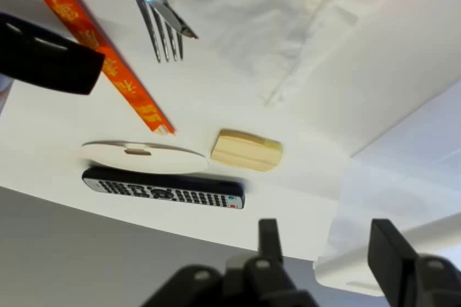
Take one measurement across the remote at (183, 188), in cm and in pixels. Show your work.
Physical span ≈ 20.1 cm
Edge pixels: (81, 177), (244, 195)
Span in pixels = √((244 − 81)² + (195 − 177)²) = 164 px
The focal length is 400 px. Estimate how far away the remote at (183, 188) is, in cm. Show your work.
Depth = focal length × physical span ÷ span in pixels = 400 × 20.1 ÷ 164 = 49.0 cm
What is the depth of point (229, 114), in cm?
34.8
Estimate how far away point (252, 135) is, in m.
0.378
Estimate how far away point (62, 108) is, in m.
0.379
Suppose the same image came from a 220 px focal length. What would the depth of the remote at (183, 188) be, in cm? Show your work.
Depth = focal length × physical span ÷ span in pixels = 220 × 20.1 ÷ 164 = 27.0 cm
